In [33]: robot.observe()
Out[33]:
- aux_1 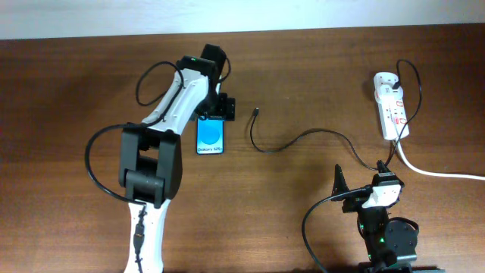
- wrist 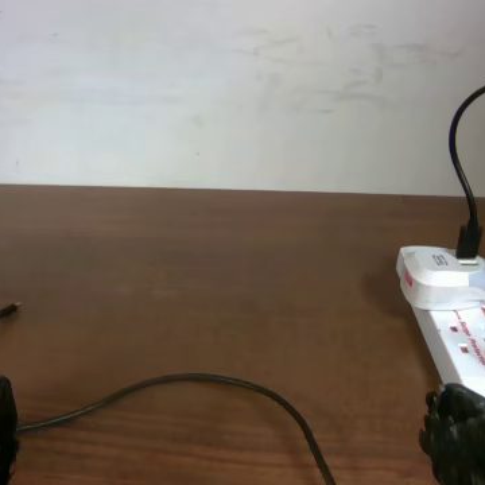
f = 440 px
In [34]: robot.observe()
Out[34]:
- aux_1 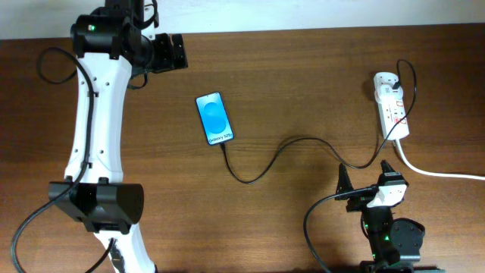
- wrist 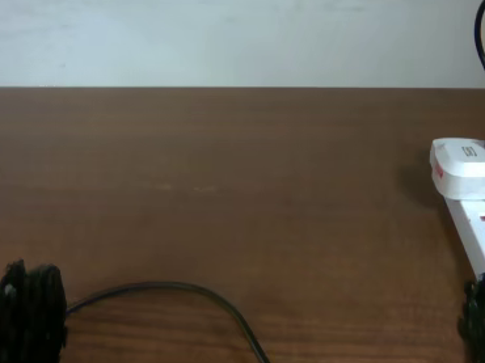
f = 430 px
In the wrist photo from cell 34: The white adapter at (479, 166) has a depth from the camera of 34.0 cm.
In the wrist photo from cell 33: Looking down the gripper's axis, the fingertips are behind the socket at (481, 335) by 19.5 cm.
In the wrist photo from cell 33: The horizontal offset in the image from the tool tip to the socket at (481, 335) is 18.8 cm right.
